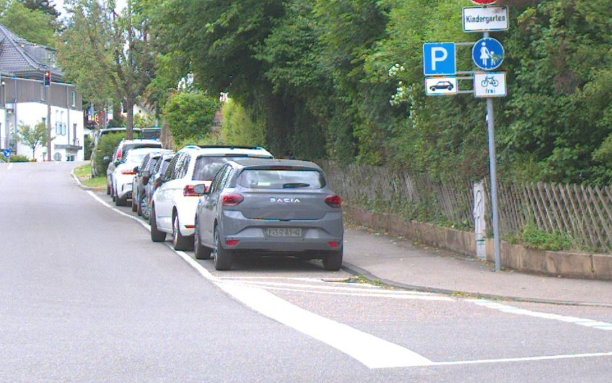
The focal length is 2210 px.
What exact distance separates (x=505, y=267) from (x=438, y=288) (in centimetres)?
325

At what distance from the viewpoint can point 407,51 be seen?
33.2 meters

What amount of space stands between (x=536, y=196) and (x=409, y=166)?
8880 mm

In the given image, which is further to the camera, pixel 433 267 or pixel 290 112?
pixel 290 112

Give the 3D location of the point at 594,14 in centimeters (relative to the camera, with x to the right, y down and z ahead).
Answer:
(375, -228, 2896)

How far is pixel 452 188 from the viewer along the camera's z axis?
3412 centimetres

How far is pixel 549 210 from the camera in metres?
28.5

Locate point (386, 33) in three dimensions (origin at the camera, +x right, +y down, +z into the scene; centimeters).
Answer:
(136, -264, 3746)

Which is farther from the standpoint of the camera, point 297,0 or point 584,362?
point 297,0

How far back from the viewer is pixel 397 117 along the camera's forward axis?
3802 centimetres

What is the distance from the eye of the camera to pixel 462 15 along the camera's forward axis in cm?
2952

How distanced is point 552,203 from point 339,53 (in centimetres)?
1055

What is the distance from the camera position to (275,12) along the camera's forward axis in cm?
4588

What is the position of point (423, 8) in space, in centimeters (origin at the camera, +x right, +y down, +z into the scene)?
(173, -267, 3268)

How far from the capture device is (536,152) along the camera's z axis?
29718mm

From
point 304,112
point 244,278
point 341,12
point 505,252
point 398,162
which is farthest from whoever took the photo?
point 304,112

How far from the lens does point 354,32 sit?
37468 millimetres

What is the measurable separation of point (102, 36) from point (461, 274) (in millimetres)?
44250

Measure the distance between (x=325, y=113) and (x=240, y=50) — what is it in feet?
7.56

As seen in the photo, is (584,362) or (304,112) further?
(304,112)

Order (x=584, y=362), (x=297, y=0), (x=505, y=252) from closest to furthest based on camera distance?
(x=584, y=362) < (x=505, y=252) < (x=297, y=0)

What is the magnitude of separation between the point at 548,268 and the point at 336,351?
12.1 meters

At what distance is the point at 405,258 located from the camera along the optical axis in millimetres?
31818
